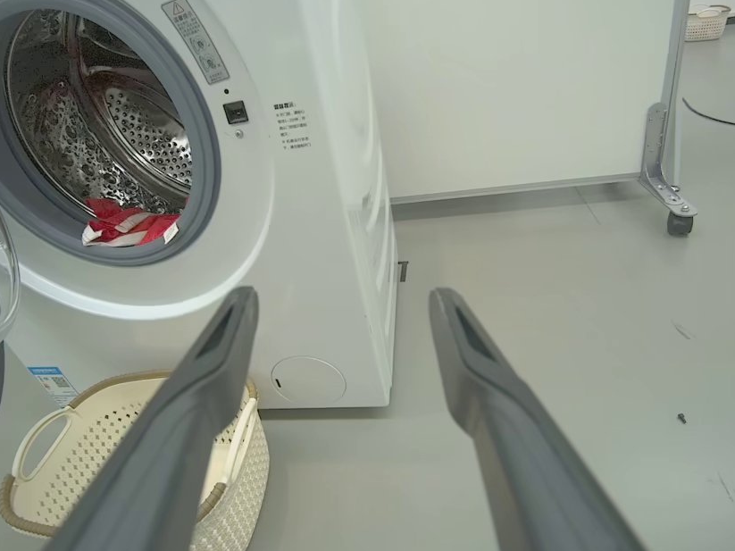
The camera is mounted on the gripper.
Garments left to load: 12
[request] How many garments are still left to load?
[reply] There are 12 garments left to load.
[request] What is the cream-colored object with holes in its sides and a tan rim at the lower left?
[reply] A laundry basket
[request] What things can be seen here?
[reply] There is a white washing machine with a red and white cloth in it, woven-look plastic baskets, a white panel on a wheeled stand, and two gray gripper fingers.
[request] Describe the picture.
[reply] A gripper points down toward a gray floor beside an open front-loading washing machine with a striped cloth at the drum's opening and a cream basket below it.
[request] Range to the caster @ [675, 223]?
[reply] 91.2 cm
